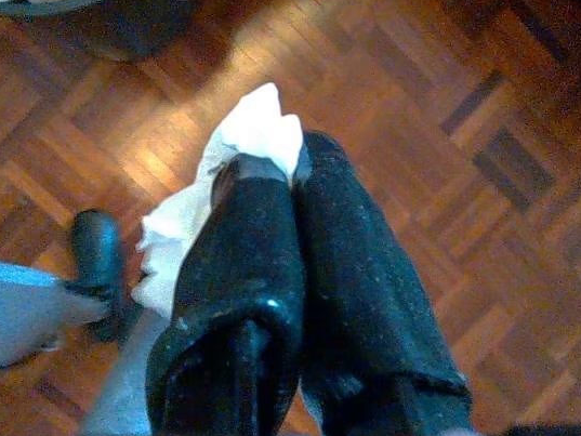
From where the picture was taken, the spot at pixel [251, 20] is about 65.0 cm away.
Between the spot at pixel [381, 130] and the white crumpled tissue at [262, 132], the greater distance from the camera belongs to the spot at pixel [381, 130].
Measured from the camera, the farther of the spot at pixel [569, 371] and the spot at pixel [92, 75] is the spot at pixel [569, 371].
